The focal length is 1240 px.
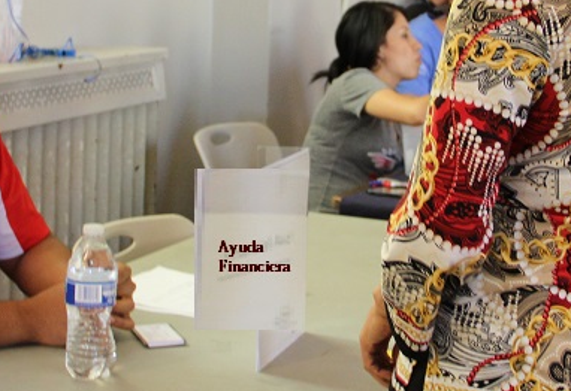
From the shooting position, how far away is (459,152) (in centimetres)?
126

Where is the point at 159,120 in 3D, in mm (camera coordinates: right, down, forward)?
(-426, -257, 4221)

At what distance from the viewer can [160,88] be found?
3.98m

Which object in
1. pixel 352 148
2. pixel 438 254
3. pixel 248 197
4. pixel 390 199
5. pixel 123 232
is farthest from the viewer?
pixel 352 148

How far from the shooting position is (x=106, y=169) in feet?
12.4

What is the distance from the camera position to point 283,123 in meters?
4.70

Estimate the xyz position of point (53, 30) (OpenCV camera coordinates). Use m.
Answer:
(-0.70, -0.50, 3.79)

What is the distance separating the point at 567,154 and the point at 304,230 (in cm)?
60

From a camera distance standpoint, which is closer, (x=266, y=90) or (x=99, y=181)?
(x=99, y=181)

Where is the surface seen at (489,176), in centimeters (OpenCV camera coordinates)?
(21, -2, 127)

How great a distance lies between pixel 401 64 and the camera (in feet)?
13.7

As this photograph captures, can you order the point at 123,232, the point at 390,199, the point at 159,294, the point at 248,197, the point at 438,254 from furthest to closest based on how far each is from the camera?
the point at 390,199
the point at 123,232
the point at 159,294
the point at 248,197
the point at 438,254

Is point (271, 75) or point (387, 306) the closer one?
point (387, 306)

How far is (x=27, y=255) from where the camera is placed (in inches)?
94.9

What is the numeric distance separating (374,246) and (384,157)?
1.41 metres

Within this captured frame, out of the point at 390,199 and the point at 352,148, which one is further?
the point at 352,148

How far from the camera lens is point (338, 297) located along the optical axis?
2.28 meters

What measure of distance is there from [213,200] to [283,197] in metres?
0.10

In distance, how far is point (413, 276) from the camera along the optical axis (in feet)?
4.36

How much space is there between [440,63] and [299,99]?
11.4ft

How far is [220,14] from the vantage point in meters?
4.55

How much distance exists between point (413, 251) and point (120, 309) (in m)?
0.78

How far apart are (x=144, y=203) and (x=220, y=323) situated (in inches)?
91.8
